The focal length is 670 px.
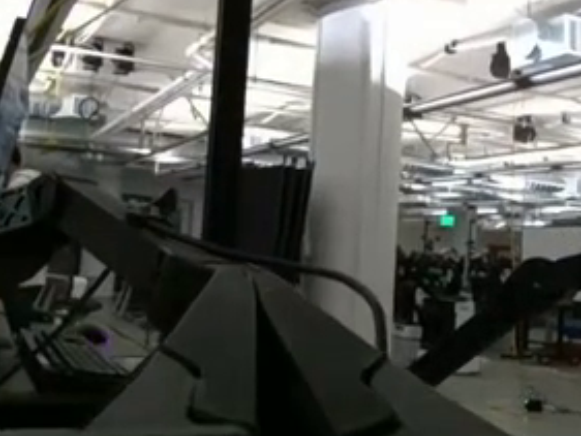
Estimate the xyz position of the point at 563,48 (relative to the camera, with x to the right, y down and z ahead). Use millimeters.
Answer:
(1677, -1063, 4376)

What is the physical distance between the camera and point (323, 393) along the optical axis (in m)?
0.070

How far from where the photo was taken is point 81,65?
483.0 cm

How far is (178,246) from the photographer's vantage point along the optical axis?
427mm

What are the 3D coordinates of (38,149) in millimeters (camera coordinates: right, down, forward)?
(-1922, -517, 4874)

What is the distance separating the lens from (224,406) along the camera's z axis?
0.064 meters

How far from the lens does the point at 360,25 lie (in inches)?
161.40

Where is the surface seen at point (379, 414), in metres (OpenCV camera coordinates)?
(0.008, 0.018, 0.065)

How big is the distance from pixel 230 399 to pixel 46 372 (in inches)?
41.32

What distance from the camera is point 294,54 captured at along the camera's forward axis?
4980mm

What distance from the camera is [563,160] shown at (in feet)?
18.363

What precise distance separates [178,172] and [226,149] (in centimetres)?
442.7

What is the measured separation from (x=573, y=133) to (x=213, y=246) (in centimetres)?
571.4

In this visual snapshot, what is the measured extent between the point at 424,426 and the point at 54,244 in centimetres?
51.5

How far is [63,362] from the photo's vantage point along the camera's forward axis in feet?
3.466

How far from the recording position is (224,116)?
0.790 metres
